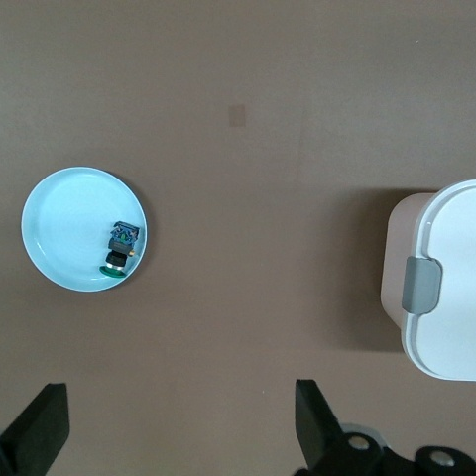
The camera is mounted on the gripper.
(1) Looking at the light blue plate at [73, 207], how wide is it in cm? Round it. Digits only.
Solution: 18
